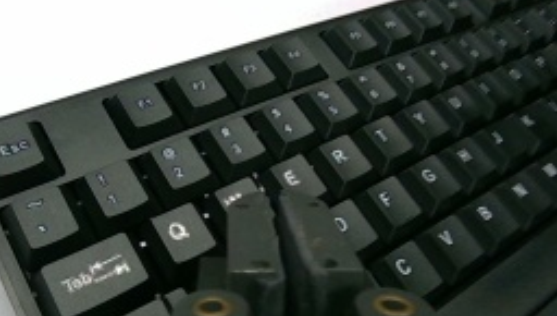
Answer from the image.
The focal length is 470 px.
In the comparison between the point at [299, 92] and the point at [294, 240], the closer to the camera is the point at [294, 240].
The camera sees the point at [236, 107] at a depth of 0.151 m.
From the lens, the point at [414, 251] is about 0.137 m away.
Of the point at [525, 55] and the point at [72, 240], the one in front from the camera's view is the point at [72, 240].
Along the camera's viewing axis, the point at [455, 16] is 0.207 m out.
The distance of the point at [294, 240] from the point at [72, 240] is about 0.059 m.
